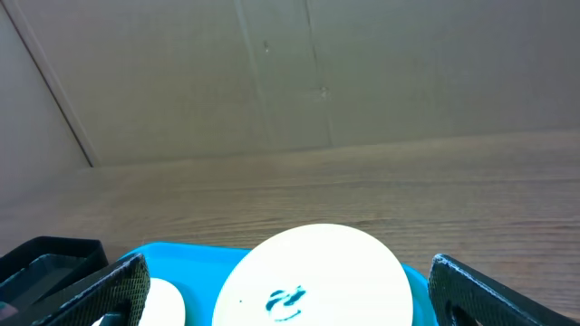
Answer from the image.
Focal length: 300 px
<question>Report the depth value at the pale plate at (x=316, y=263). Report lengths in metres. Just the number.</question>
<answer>0.328</answer>
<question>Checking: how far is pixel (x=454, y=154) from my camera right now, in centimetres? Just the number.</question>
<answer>51.3</answer>
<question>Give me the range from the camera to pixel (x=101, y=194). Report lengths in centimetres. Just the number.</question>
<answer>73.0</answer>
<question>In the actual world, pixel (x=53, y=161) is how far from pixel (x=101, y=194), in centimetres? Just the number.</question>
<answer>39.8</answer>
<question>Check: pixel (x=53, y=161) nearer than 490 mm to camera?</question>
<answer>no</answer>
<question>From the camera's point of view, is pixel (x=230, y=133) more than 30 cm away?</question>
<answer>yes</answer>
